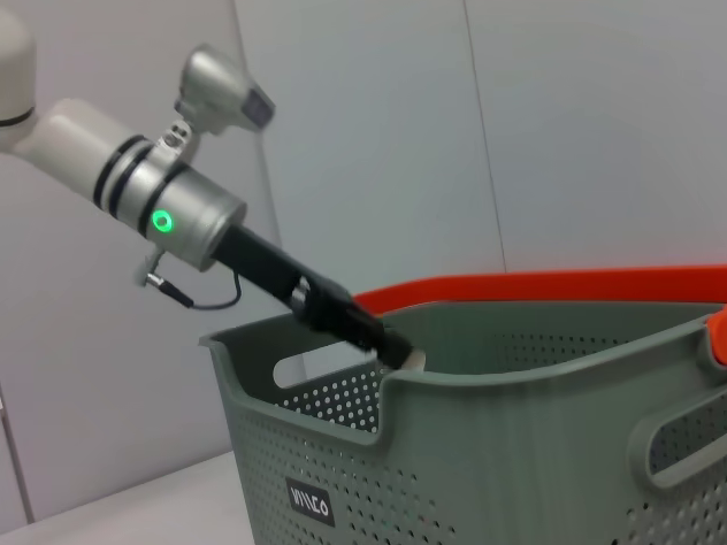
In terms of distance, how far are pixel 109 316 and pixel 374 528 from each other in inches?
22.12

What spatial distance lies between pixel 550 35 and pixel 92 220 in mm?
554

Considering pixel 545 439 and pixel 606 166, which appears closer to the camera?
pixel 545 439

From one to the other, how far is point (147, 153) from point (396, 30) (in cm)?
31.5

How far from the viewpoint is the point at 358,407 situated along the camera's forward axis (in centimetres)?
64.2

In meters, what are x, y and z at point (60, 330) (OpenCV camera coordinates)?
(-0.345, 0.066, 0.804)

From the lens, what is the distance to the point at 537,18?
1.779 feet

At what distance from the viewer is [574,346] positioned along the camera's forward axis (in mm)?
551

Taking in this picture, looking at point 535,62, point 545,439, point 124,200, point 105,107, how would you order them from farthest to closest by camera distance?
1. point 105,107
2. point 535,62
3. point 124,200
4. point 545,439

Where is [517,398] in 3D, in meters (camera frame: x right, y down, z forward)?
(0.061, 0.050, 0.278)

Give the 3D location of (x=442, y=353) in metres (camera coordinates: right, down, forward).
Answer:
(0.076, 0.078, 0.667)

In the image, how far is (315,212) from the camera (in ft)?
2.80

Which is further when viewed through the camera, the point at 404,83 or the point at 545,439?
the point at 404,83

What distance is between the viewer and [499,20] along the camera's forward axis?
0.57 meters

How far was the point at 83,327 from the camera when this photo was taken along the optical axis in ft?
2.68

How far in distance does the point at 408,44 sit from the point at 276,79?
246mm

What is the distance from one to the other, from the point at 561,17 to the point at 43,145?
1.242ft

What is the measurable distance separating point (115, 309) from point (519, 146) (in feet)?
1.69

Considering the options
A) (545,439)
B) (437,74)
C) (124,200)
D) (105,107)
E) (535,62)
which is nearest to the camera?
(545,439)

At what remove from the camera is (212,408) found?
0.90m

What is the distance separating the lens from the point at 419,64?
0.66 meters

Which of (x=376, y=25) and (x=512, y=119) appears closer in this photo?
(x=512, y=119)

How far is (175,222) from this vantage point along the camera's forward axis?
460 mm
